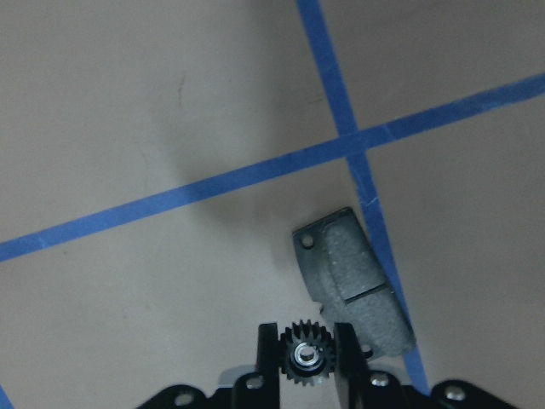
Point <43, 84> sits 190 millimeters from the camera.
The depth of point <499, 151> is 199 millimeters.
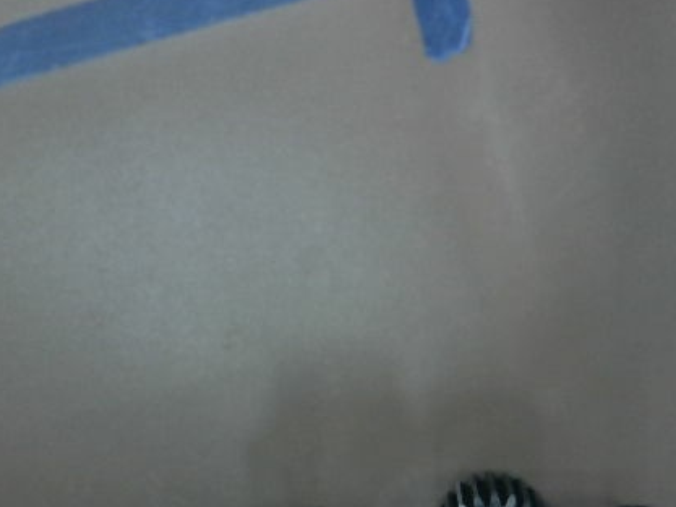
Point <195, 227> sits 148 millimeters from the camera.
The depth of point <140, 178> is 148 millimeters.
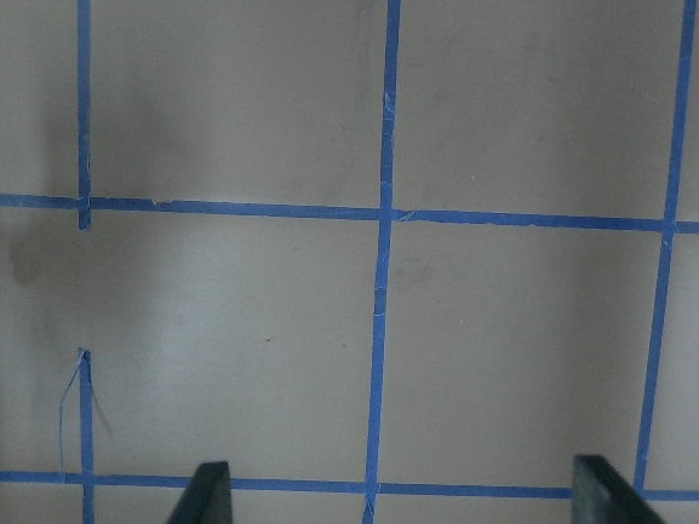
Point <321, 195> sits 462 millimeters from the camera.
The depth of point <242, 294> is 471 millimeters.
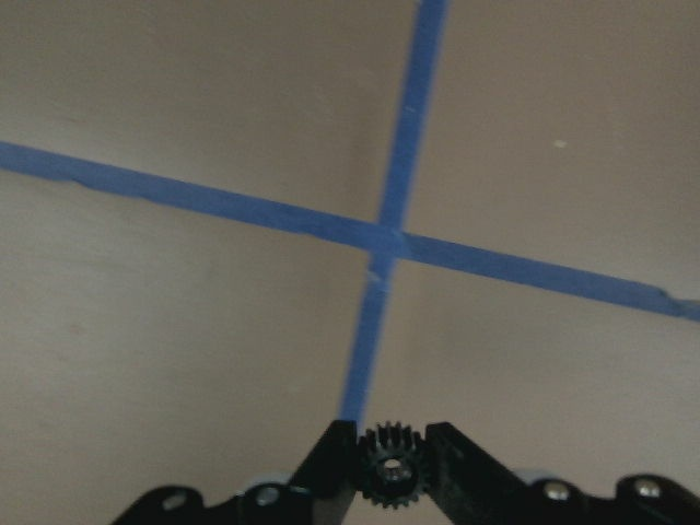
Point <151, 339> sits 198 millimeters from the camera.
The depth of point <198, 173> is 184 millimeters.
